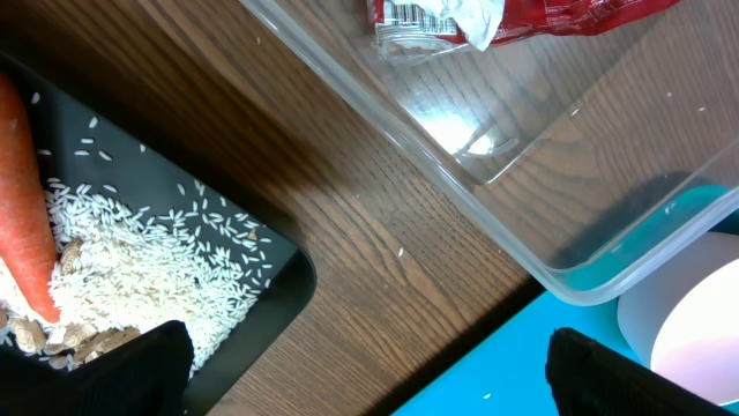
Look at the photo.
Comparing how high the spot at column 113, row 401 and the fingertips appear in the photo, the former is lower.
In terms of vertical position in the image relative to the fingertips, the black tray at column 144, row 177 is further up.
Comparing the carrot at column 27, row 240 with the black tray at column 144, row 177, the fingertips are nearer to the black tray.
